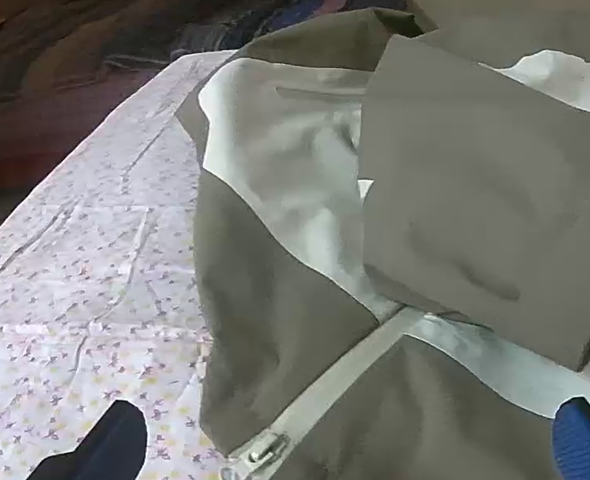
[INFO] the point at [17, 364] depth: 23 cm
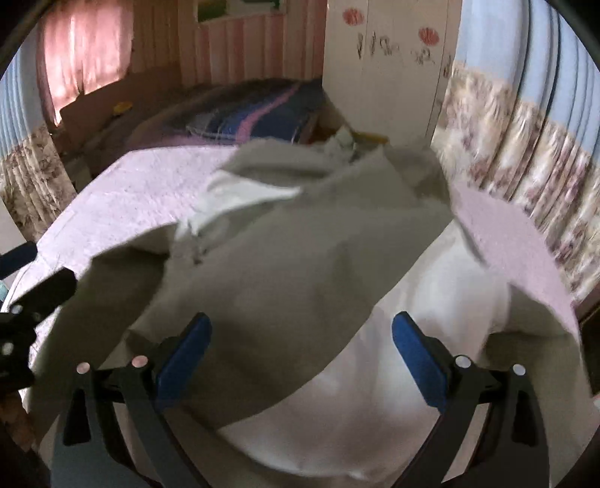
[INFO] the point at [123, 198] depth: 31 cm
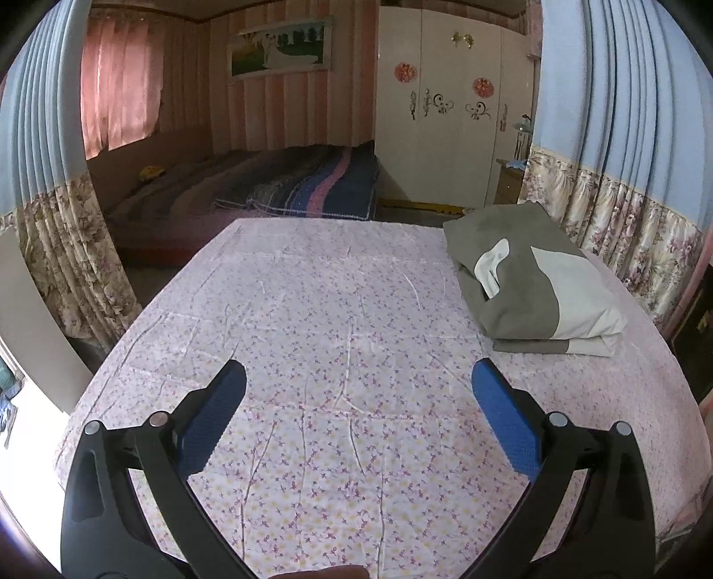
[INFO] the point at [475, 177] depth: 246 cm
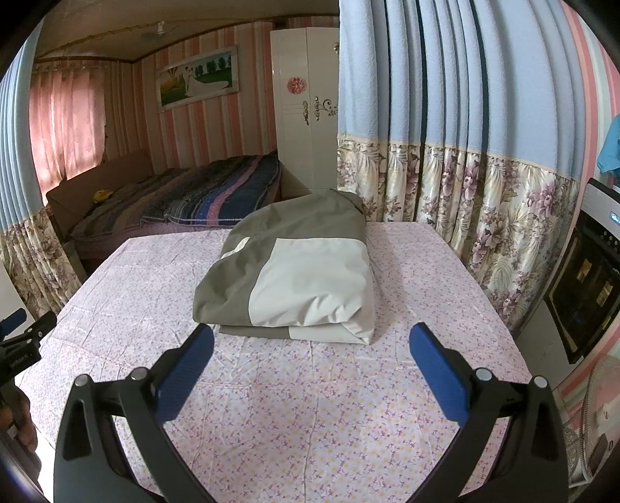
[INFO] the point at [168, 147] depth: 290 cm
